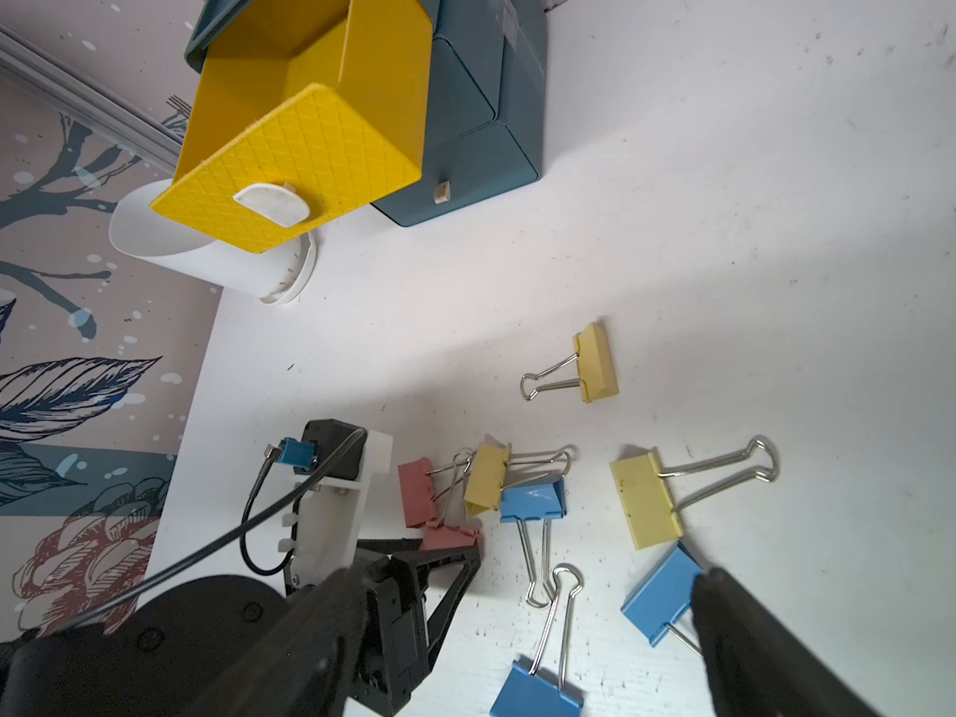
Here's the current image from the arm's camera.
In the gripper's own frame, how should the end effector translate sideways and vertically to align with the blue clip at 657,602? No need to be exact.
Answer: right 0.08 m, then down 0.14 m
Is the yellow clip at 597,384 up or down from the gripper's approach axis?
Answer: down
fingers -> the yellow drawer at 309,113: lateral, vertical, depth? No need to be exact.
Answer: left 0.11 m, then up 0.10 m, then forward 0.17 m
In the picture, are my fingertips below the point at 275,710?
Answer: no
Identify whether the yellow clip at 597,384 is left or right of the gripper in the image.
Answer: right
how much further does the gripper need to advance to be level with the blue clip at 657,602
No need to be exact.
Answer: 0.09 m
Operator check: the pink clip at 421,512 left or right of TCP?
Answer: left
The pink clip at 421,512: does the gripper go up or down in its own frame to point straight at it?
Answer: down
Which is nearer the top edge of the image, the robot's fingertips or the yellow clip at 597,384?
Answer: the yellow clip at 597,384
